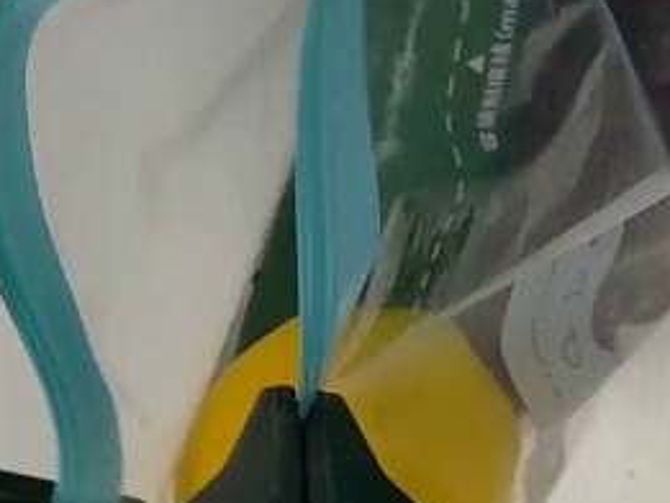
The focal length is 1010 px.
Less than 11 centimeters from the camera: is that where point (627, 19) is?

no

